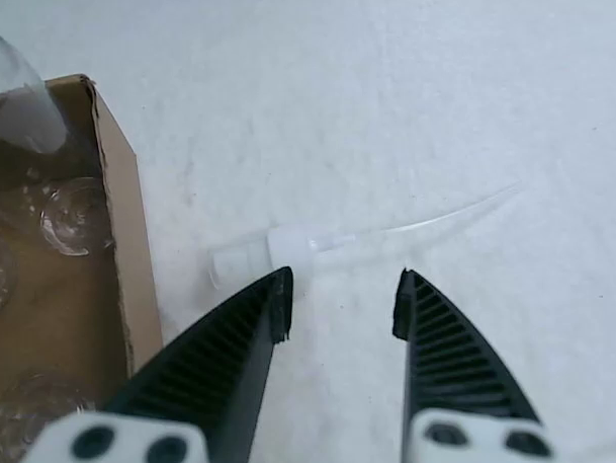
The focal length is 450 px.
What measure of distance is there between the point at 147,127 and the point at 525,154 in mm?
198

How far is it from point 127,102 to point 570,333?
0.245 meters

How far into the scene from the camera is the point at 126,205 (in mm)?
186

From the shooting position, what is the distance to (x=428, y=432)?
77mm

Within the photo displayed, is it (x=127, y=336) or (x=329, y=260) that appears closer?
(x=127, y=336)

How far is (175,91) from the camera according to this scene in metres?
0.256

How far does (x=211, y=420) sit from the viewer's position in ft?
0.274

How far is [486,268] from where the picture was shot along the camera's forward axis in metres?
0.205

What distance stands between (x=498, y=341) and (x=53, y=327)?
0.613ft

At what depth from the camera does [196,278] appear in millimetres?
205

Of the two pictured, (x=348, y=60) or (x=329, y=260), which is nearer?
(x=329, y=260)

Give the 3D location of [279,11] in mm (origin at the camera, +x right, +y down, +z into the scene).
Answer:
(-17, -136, 286)

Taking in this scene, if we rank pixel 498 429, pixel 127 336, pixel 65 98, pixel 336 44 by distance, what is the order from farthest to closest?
1. pixel 336 44
2. pixel 65 98
3. pixel 127 336
4. pixel 498 429

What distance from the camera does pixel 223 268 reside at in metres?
0.203

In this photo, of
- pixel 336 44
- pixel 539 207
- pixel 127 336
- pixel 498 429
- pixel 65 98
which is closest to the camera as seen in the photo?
pixel 498 429

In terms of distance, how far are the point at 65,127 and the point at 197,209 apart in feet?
0.218

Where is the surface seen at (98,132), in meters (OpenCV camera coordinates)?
(-0.076, -0.036, 0.170)

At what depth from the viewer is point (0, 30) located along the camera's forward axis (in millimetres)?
276

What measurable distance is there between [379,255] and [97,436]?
0.493 ft

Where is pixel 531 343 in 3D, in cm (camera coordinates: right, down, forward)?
(9.4, 4.7, 18.9)

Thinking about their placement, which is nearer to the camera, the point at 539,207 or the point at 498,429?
the point at 498,429

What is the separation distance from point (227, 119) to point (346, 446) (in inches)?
6.68

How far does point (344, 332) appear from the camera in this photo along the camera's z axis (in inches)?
7.59
